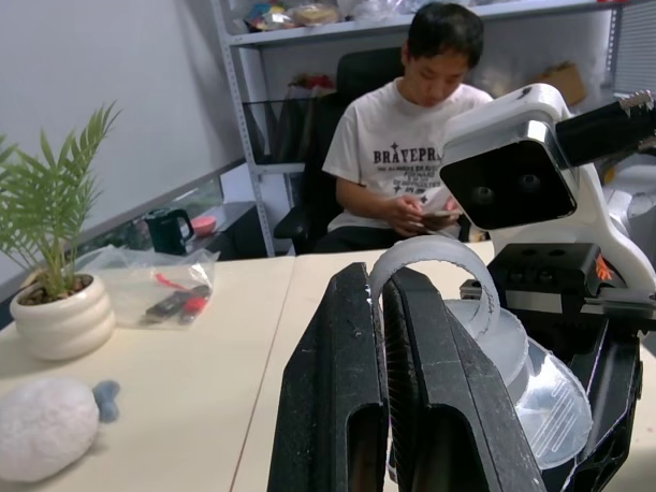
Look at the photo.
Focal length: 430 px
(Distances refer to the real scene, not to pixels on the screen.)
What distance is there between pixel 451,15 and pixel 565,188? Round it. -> They're about 105 centimeters apart.
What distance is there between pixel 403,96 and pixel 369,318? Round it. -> They're about 120 centimeters apart.
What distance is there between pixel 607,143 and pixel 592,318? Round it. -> They're about 6 centimeters apart.
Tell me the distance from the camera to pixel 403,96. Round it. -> Somewhere near 118 centimeters.
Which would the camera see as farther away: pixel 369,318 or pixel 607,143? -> Farther: pixel 607,143
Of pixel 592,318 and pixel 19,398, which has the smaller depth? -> That's pixel 592,318.
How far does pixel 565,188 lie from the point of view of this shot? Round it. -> Approximately 15 centimeters.
